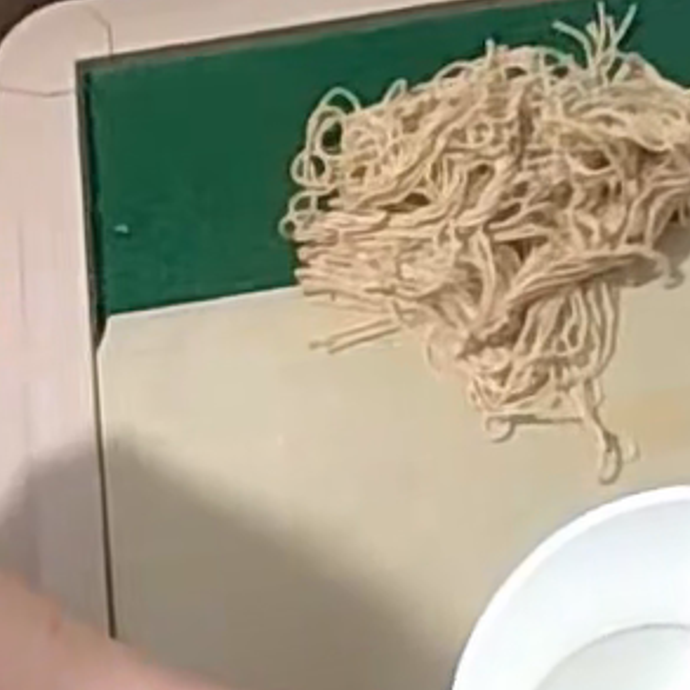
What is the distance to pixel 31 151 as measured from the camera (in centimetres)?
68.3

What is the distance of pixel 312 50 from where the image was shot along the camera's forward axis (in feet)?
2.260

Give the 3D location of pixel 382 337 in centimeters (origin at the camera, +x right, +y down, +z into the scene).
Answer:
(1.7, -0.3, 61.7)

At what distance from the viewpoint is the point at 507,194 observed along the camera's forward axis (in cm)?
58.7

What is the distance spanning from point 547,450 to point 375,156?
14.8cm

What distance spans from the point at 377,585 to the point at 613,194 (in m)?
0.194

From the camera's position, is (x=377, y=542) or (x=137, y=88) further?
(x=137, y=88)

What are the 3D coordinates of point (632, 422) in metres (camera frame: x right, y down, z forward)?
(0.126, 0.034, 0.604)

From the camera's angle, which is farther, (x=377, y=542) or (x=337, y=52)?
(x=337, y=52)

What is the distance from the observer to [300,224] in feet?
2.107

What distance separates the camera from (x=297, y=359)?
62.0 cm

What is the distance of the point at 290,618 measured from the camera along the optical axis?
587mm

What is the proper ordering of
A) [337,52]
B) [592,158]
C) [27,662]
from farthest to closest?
[337,52] > [592,158] > [27,662]

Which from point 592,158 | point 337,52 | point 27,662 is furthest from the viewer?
point 337,52

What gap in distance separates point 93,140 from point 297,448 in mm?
190

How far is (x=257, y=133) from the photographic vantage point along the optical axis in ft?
2.204

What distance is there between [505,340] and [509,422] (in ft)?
0.122

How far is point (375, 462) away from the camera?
0.604 metres

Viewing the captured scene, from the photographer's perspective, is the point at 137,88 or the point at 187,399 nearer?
the point at 187,399

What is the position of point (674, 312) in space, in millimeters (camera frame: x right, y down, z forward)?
(148, -15, 615)

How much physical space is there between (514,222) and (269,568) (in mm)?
181

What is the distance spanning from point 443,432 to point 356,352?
53 mm

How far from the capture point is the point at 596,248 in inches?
23.33
